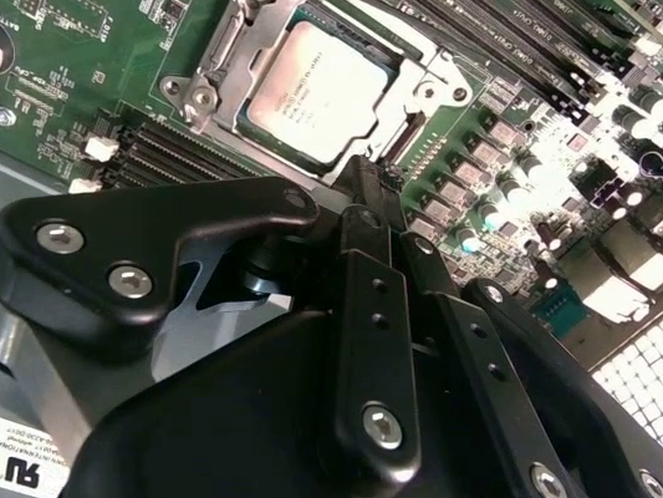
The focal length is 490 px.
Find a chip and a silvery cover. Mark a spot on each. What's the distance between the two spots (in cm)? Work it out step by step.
Chip: pixel (315, 89), depth: about 17.9 cm
Silvery cover: pixel (424, 74), depth: about 17.8 cm
Gap in the image plane: about 4.0 cm
Depth gap = 17.9 - 17.8 = 0.1 cm
Straight-line distance = sqrt(gap in the image plane^2 + depth gap^2) = sqrt(4.0^2 + 0.1^2) = 4.0 cm
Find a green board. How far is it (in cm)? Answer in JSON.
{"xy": [121, 31], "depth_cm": 17.6}
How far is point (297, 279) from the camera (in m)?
0.110
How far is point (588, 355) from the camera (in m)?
0.220
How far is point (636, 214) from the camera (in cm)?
21.2
